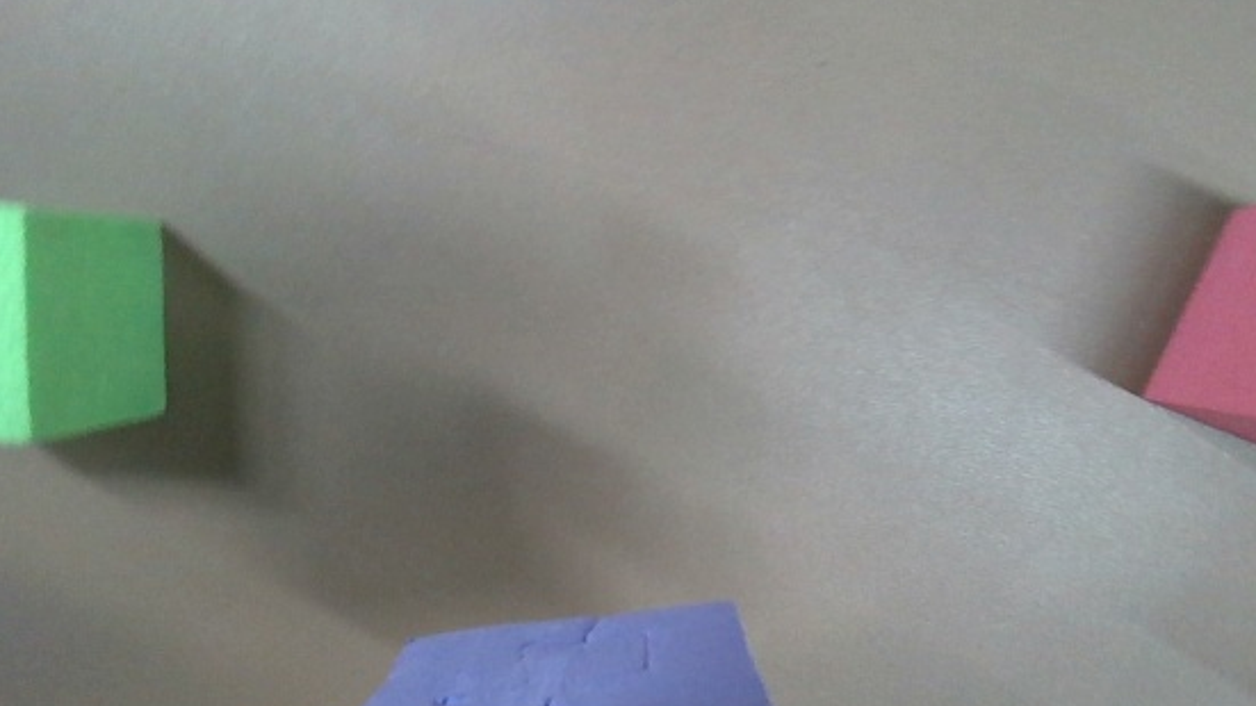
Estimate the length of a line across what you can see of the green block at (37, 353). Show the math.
Actual size: about 5.8 cm
Endpoints: (37, 210), (37, 440)
Size in the image = 440 - 210 = 230 px
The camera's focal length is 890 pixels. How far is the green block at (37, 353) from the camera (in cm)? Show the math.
Depth = focal length * actual size / size in the image = 890 * 5.8 / 230 = 22.4 cm
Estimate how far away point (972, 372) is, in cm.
26.4
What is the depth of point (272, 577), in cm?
28.6
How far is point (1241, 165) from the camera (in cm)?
25.2
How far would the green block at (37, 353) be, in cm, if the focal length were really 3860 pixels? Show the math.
Depth = focal length * actual size / size in the image = 3860 * 5.8 / 230 = 97.3 cm
